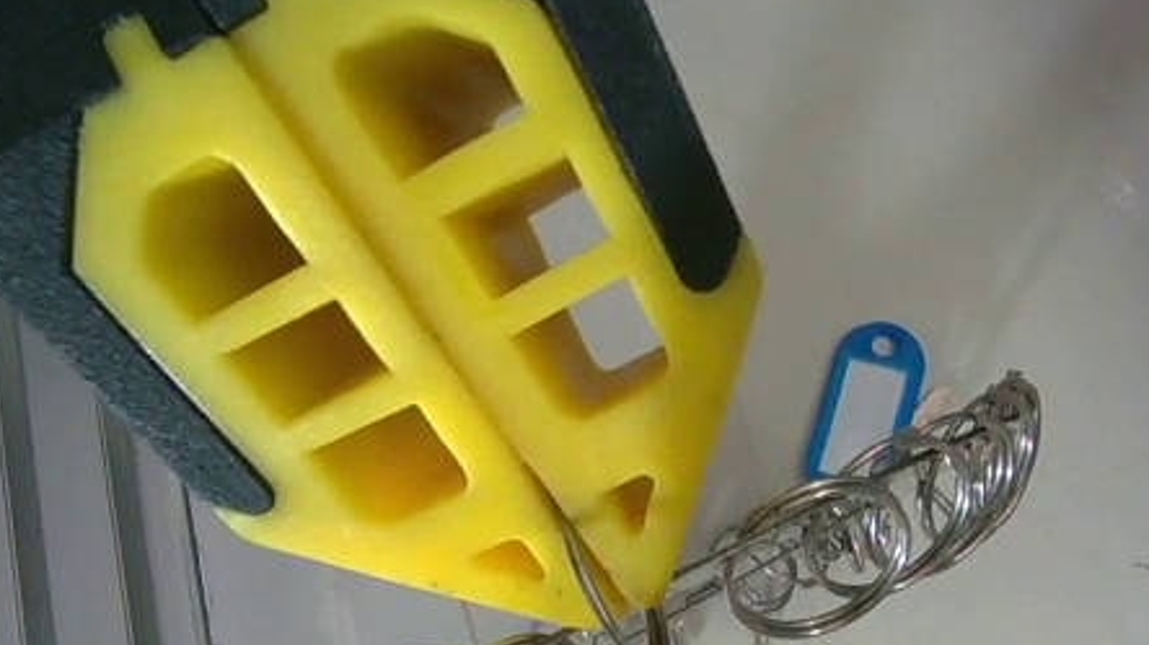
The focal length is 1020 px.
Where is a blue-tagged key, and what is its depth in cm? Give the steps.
Position in the image: (863, 395)
Endpoints: (824, 392), (911, 417)
Size in the image = √((911 − 824)² + (417 − 392)²) = 91 px
True size ≈ 2.2 cm
Depth = focal length × true size / size in the image = 1020 × 2.2 / 91 = 24.7 cm
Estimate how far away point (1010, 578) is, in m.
0.24
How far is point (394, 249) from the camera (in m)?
0.08
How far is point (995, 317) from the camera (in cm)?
25.4
